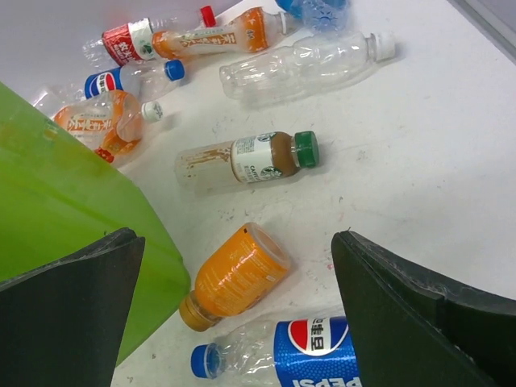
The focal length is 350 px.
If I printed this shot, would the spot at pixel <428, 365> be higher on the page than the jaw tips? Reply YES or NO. NO
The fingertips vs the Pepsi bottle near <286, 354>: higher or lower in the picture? higher
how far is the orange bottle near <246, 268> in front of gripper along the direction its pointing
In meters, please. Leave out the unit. 0.07
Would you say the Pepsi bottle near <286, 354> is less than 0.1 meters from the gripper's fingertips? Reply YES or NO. NO
